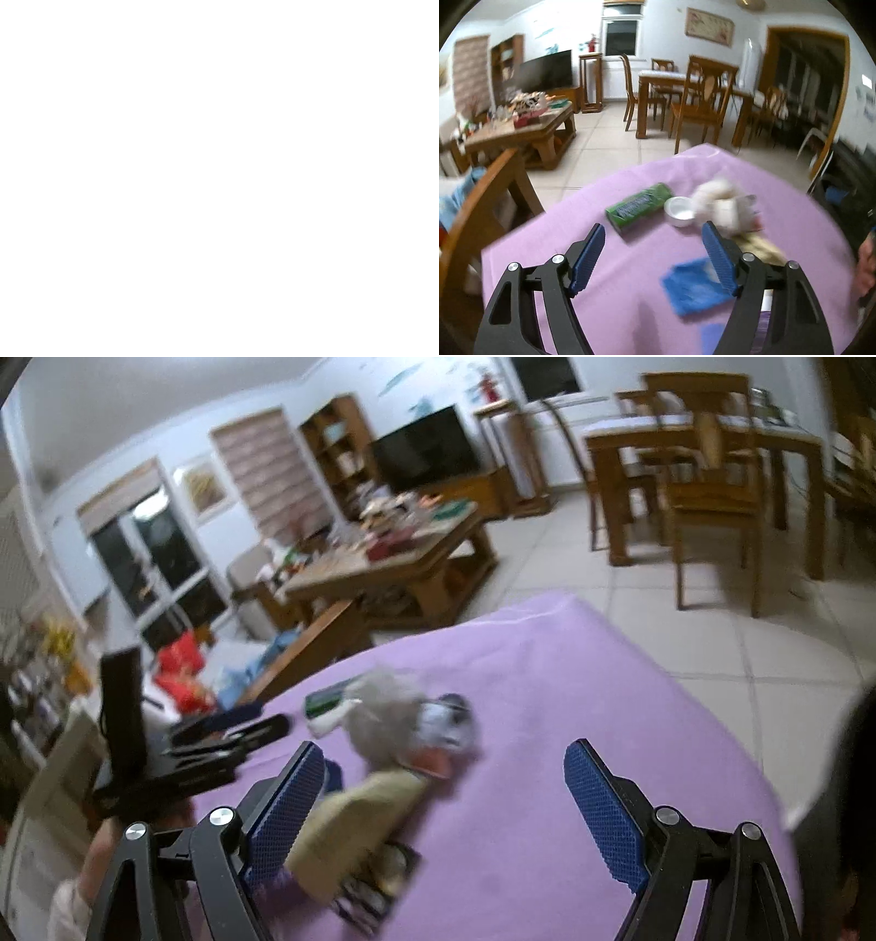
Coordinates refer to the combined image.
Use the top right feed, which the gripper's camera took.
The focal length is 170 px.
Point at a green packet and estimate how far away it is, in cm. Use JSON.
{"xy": [640, 208], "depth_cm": 18.9}
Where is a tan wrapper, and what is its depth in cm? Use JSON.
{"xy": [759, 246], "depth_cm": 13.5}
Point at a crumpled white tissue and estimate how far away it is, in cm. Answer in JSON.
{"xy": [717, 202], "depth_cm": 16.0}
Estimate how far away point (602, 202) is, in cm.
21.1
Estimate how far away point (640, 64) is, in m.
2.651
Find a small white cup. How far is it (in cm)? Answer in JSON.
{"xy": [679, 212], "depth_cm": 20.0}
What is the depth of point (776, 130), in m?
2.343
